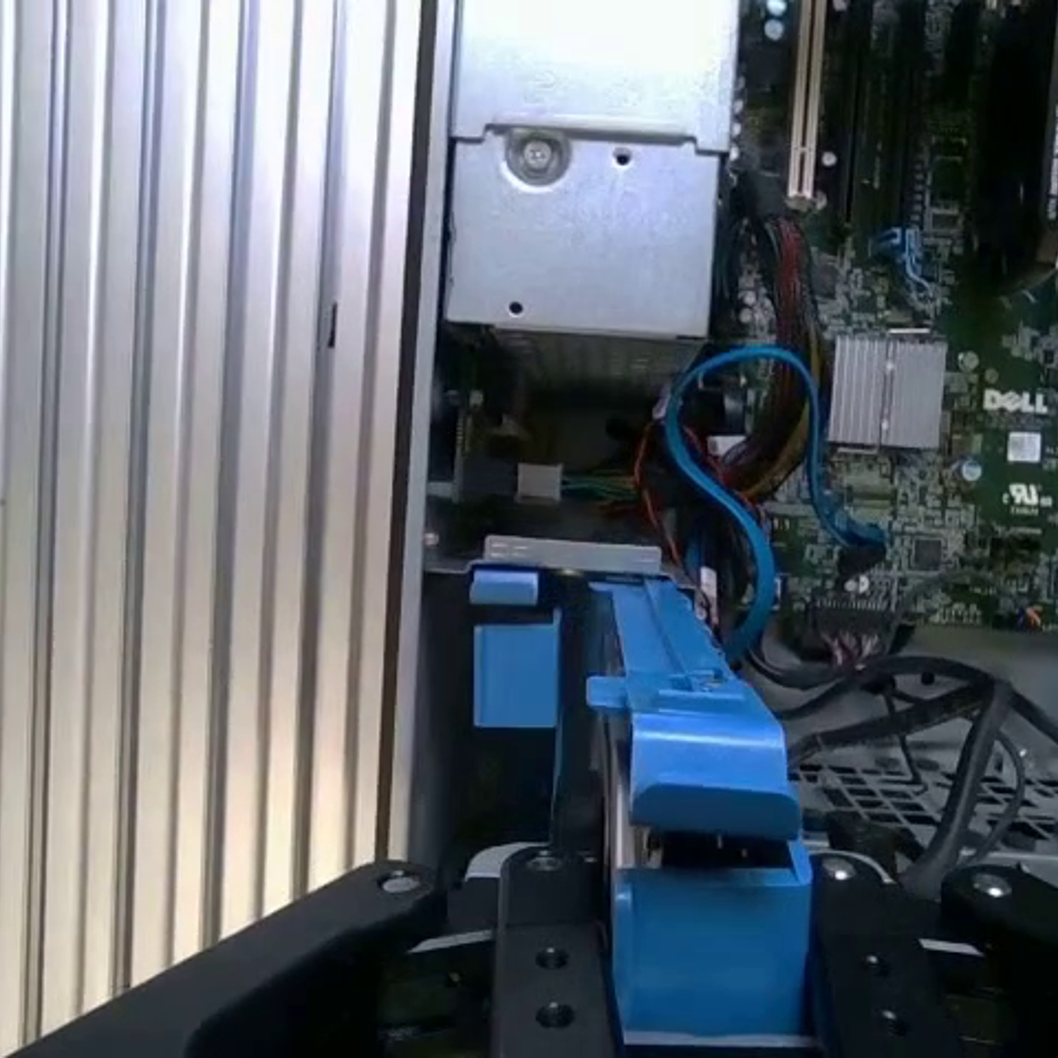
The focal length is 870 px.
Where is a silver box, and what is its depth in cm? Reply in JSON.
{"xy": [596, 241], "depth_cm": 20.3}
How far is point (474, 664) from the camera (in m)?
0.22
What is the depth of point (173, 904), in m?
0.39
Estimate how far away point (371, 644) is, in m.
0.38
